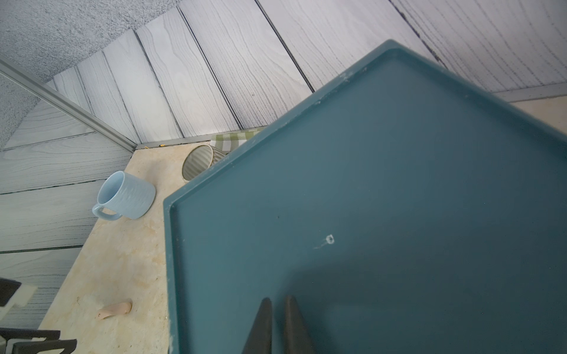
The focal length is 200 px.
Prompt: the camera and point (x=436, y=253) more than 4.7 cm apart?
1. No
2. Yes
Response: 2. Yes

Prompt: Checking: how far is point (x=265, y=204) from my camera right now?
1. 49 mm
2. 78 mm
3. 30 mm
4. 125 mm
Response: 4. 125 mm

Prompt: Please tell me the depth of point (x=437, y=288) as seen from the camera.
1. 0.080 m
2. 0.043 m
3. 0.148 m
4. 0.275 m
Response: 1. 0.080 m

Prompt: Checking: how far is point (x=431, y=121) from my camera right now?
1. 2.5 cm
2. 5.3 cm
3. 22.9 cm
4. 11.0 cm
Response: 4. 11.0 cm

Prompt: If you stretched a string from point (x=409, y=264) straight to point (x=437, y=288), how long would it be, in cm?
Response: 1.2 cm

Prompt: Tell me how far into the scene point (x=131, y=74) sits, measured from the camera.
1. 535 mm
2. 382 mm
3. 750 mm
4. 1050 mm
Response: 1. 535 mm

